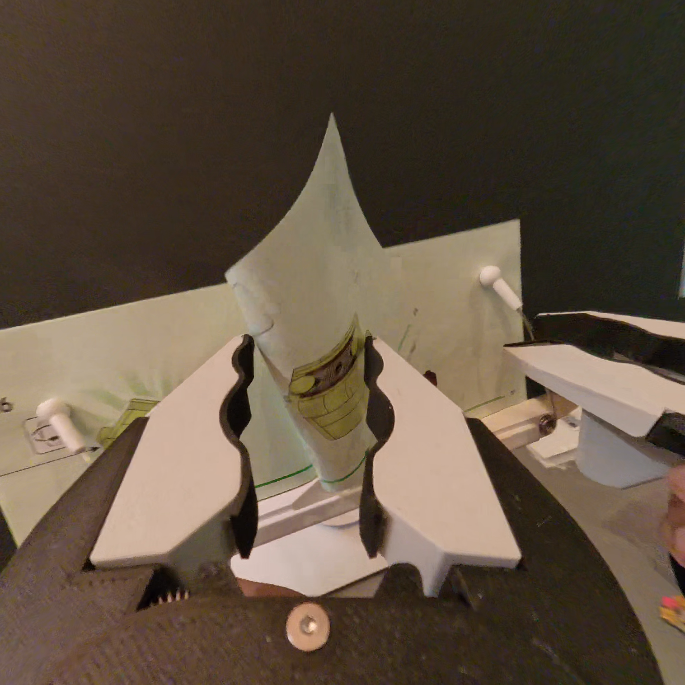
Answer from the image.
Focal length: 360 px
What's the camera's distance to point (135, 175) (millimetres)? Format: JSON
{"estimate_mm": 138}
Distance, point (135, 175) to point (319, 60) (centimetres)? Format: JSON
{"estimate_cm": 8.8}
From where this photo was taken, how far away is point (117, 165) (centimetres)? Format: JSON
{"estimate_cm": 13.5}
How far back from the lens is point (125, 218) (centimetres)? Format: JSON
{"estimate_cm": 13.7}
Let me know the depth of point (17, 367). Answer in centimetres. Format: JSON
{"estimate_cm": 12.5}
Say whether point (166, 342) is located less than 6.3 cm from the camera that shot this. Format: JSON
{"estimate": false}
